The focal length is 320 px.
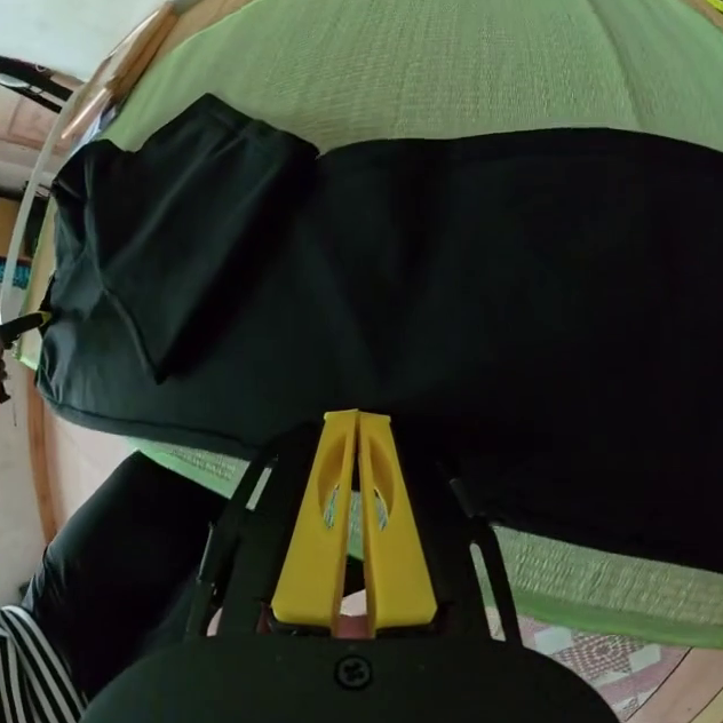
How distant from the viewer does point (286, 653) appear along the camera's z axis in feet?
0.12

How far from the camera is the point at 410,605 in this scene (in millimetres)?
53

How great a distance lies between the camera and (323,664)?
37 mm

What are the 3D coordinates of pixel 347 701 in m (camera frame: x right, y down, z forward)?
(-0.002, 0.051, 0.031)

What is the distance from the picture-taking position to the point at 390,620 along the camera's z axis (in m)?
0.05

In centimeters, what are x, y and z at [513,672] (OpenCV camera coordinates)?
(2.7, 5.1, 3.4)

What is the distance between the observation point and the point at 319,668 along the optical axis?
36 mm

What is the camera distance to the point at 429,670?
0.117ft

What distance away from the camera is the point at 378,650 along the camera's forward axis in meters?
0.04

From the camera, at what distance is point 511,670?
34 mm

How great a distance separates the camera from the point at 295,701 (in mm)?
30

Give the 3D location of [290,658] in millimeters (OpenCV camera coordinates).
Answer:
(-12, 48, 37)
